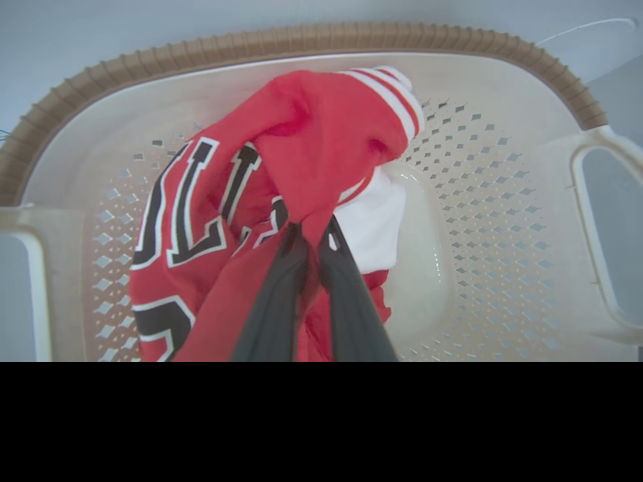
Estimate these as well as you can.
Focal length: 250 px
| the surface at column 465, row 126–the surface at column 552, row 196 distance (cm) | 6.6 |
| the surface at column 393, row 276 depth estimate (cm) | 21.9 |
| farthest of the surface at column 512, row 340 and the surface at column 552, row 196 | surface at column 512, row 340 |
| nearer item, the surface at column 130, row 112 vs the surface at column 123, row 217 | surface at column 130, row 112 |
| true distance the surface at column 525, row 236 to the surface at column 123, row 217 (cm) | 26.2 |
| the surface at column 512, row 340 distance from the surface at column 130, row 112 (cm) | 27.1 |
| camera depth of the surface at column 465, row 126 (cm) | 17.0 |
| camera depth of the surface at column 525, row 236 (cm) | 15.7 |
